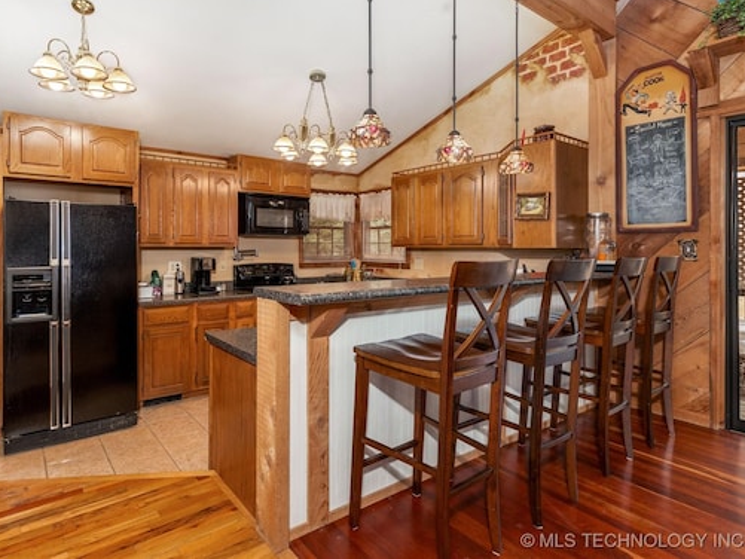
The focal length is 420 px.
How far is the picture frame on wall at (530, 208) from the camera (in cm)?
351.8
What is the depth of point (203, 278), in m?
4.234
